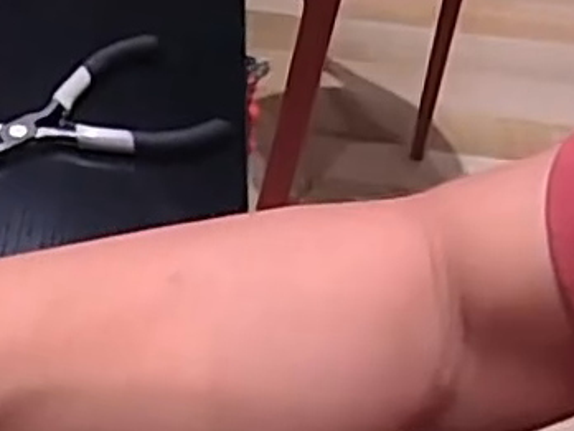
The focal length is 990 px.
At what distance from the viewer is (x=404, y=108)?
5.110 ft

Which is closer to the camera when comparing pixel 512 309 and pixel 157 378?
pixel 157 378

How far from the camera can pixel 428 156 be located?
1.494 metres

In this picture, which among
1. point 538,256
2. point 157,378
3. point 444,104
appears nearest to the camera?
point 157,378

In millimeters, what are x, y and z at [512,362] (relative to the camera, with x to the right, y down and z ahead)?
(66, 44, 328)

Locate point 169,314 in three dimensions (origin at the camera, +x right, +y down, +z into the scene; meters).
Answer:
(-0.034, 0.028, 0.286)

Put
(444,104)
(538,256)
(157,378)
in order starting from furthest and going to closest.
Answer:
(444,104)
(538,256)
(157,378)

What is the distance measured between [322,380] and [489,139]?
1306mm

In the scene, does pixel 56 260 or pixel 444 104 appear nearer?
pixel 56 260

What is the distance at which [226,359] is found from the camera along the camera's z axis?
0.288m

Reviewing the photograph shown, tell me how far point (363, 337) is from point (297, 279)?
0.082 ft

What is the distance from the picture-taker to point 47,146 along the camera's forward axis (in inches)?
15.65

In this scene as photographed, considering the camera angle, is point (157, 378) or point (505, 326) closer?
point (157, 378)

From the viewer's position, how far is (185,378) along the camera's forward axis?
282 millimetres

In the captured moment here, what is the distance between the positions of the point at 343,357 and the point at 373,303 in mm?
19

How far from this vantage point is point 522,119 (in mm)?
1593

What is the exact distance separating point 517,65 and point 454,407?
1366 mm

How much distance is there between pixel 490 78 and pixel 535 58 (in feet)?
0.333

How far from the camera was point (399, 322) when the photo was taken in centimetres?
31.2

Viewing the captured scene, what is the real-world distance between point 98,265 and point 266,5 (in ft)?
4.431

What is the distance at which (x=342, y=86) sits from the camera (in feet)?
5.135

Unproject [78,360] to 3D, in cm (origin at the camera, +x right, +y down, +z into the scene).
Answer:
(-5.6, 3.9, 26.8)

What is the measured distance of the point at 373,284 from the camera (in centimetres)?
31.1
